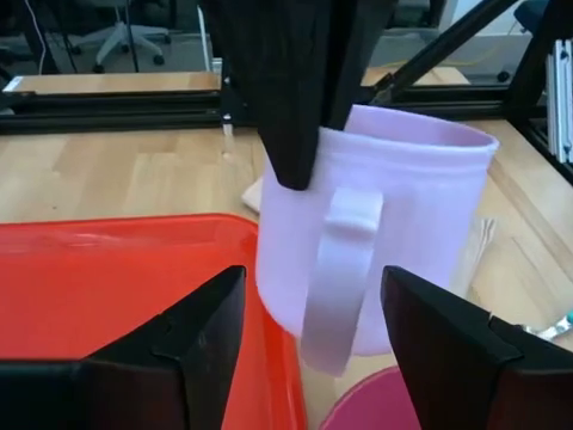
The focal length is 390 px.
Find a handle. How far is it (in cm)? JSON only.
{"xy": [352, 219], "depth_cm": 10.2}
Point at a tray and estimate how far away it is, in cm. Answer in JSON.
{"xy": [23, 292], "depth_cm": 32.6}
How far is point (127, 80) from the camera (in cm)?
58.1
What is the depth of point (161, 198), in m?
0.413
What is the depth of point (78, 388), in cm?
3.5
